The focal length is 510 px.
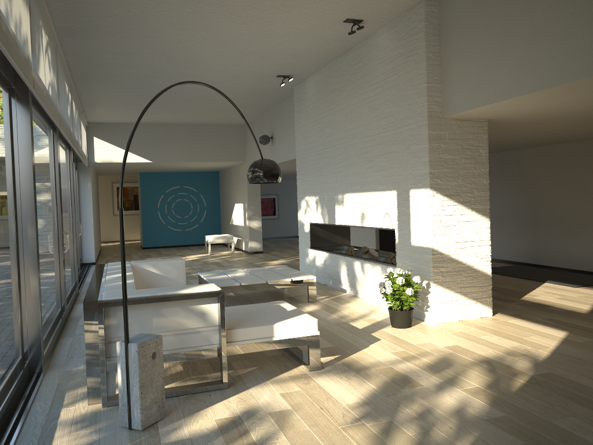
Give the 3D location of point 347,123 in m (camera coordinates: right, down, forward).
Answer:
(0.64, -1.16, 6.45)

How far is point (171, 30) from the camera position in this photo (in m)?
5.39

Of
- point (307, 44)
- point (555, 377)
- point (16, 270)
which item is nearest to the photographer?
point (555, 377)

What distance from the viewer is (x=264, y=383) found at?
3441mm

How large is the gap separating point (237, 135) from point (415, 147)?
298 inches

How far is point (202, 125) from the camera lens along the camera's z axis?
11.8 m

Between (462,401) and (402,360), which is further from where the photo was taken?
(402,360)

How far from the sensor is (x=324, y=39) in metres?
5.88

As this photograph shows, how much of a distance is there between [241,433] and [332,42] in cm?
462

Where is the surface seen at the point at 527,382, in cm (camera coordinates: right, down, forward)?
(148, 107, 328)

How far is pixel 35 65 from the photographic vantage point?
3911 mm

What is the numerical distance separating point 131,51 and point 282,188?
11262mm

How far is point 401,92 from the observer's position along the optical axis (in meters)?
5.23

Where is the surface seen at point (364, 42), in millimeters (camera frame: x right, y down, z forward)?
(787, -2010, 5940)

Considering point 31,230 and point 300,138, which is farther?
point 300,138

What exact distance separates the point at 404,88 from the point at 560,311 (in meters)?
2.76

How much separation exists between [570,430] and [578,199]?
19.1ft

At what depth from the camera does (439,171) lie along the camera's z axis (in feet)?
16.0

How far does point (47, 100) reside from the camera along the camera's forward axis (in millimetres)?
4557

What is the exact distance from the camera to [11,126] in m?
3.70

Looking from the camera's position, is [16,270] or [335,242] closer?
[16,270]

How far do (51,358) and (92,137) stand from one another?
7.78 m

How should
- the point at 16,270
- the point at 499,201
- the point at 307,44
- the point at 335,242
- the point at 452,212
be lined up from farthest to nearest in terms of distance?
the point at 499,201 > the point at 335,242 > the point at 307,44 > the point at 452,212 > the point at 16,270
